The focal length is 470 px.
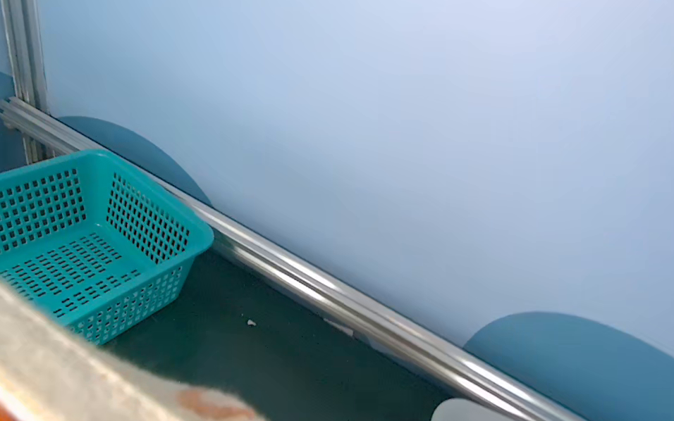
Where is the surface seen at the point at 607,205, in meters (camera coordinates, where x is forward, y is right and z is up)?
(0.461, 0.262, 0.004)

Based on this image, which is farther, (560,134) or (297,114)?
(297,114)

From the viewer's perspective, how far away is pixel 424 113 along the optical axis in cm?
50.6

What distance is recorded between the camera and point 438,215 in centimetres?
54.3

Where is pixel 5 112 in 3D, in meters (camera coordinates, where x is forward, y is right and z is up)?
(0.760, -0.531, 0.148)

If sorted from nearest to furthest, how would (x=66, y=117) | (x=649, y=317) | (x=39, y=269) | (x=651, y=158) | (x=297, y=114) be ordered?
(x=651, y=158) < (x=649, y=317) < (x=297, y=114) < (x=39, y=269) < (x=66, y=117)

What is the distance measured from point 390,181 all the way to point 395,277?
12.0 cm

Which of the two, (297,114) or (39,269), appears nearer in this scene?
(297,114)

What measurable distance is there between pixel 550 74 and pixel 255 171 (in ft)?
1.22

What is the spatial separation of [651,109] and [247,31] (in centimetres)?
42.5

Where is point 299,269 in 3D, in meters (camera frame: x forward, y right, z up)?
(0.632, -0.049, -0.073)

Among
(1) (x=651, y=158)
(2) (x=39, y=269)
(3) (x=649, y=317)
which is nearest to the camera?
(1) (x=651, y=158)

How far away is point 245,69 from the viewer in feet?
1.93

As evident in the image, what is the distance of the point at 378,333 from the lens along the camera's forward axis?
592 millimetres

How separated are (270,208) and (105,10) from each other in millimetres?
339

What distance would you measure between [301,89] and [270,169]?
0.12m

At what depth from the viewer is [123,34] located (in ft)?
2.14

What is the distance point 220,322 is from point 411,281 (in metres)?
0.26

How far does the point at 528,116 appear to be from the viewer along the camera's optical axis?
462 mm

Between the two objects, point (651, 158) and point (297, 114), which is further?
point (297, 114)

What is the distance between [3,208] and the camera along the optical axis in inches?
24.01

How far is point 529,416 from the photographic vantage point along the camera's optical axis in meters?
0.53

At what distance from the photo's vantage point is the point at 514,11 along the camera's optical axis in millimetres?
434
